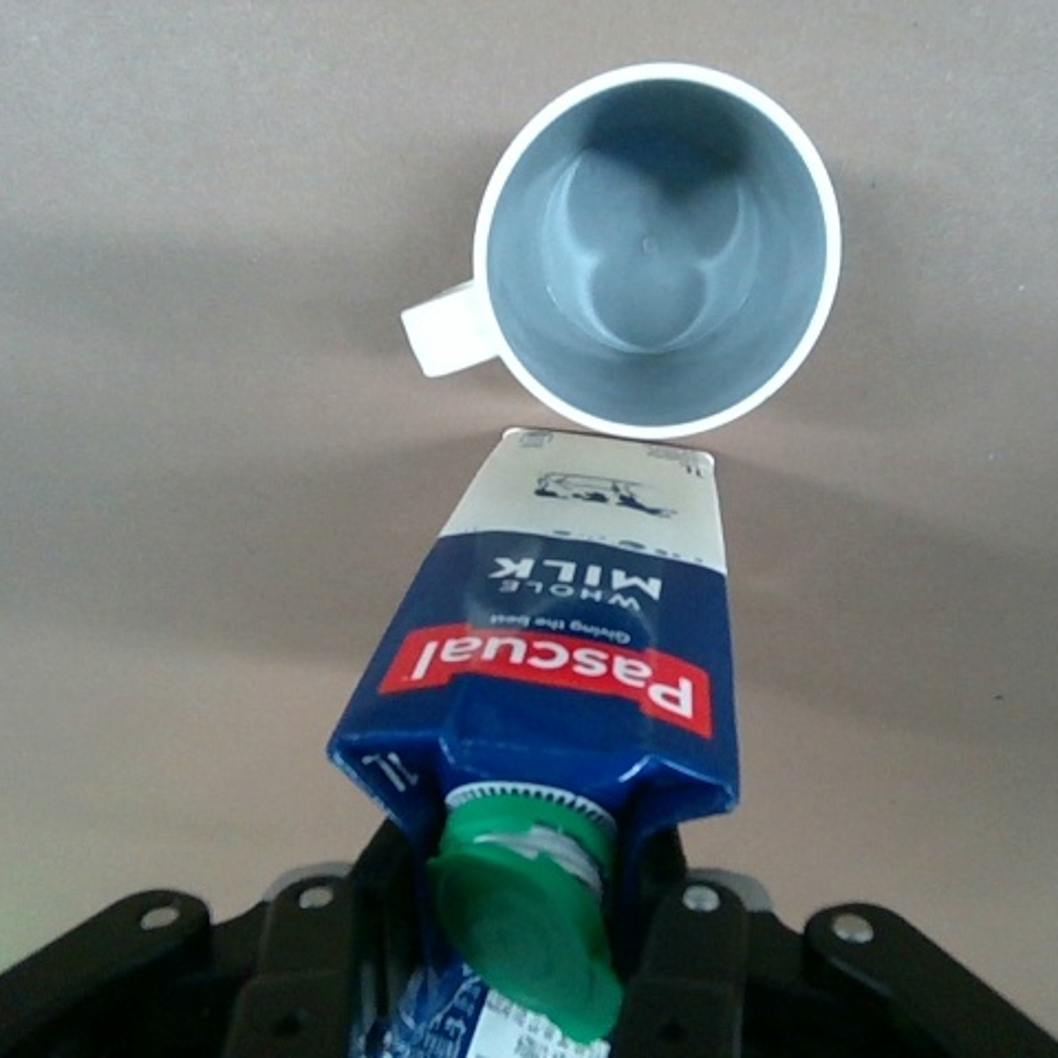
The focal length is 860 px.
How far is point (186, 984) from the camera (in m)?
0.10
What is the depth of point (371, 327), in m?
0.29
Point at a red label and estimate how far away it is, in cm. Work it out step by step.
Position in the image: (657, 682)
Opposite edges: (398, 654), (708, 696)
Size in the image = √((708 − 398)² + (696 − 654)²) = 313 px
Real size ≈ 5.4 cm
Distance from the camera = focal length × real size / size in the image = 860 × 5.4 / 313 = 14.8 cm
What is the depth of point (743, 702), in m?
0.34
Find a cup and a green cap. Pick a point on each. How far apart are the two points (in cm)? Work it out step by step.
Cup: at (653, 287), depth ≈ 28.1 cm
Green cap: at (521, 915), depth ≈ 12.3 cm
Offset across the image ≈ 14.1 cm
Depth offset = 28.1 − 12.3 = 15.8 cm
Straight-line distance = √(offset across the image² + depth offset²) = √(14.1² + 15.8²) = 21.2 cm
